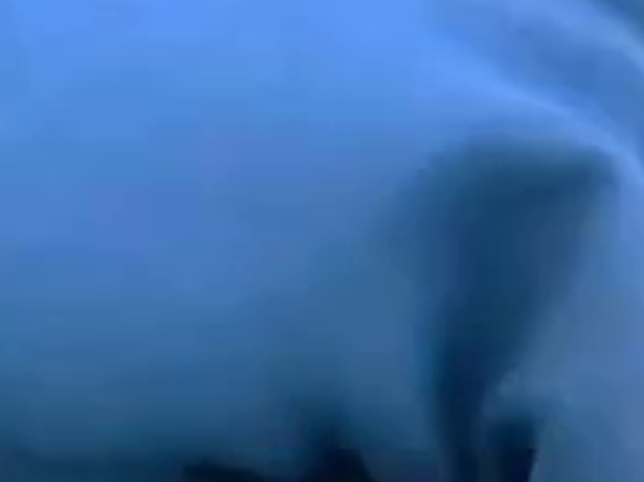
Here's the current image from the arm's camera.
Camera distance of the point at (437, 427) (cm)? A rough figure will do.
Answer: About 9 centimetres from the camera.
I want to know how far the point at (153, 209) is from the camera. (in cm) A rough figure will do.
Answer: That's 9 centimetres.
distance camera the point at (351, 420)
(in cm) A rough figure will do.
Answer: Roughly 9 centimetres from the viewpoint.
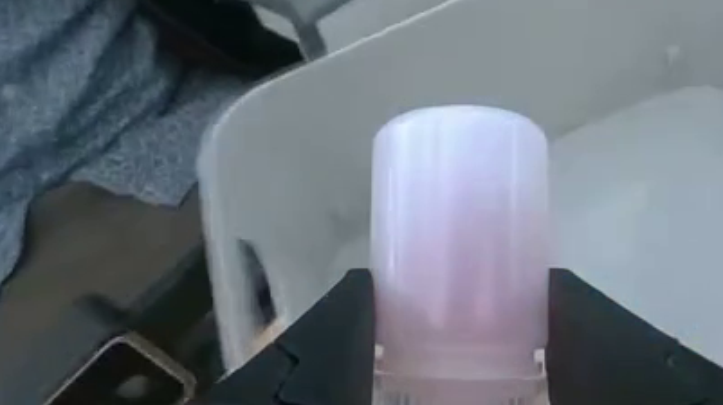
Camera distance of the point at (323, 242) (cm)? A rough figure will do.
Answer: About 22 centimetres from the camera.
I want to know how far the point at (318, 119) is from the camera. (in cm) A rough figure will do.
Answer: That's 19 centimetres.
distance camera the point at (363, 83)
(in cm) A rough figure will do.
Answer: Roughly 18 centimetres from the viewpoint.
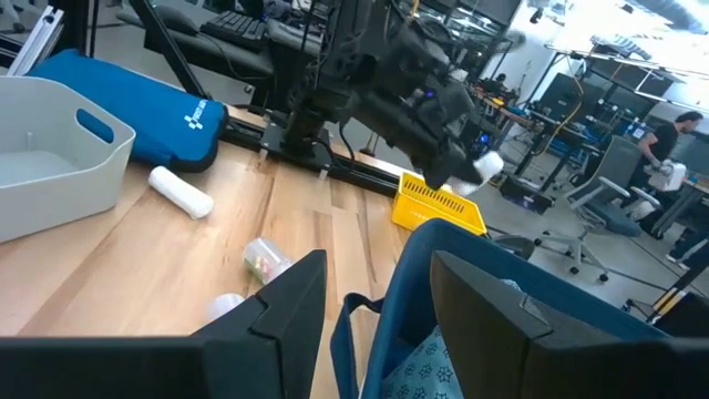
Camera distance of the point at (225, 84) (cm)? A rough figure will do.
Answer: About 89 centimetres from the camera.
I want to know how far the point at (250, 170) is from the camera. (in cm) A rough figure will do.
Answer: That's 54 centimetres.
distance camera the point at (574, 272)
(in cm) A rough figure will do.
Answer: Roughly 300 centimetres from the viewpoint.
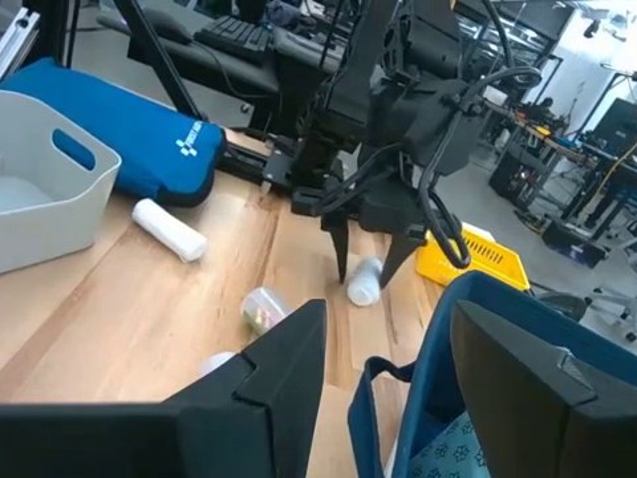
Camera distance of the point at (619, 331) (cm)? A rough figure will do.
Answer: About 287 centimetres from the camera.
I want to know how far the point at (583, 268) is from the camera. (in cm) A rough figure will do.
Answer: That's 369 centimetres.
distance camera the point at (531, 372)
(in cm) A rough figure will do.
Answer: Roughly 7 centimetres from the viewpoint.
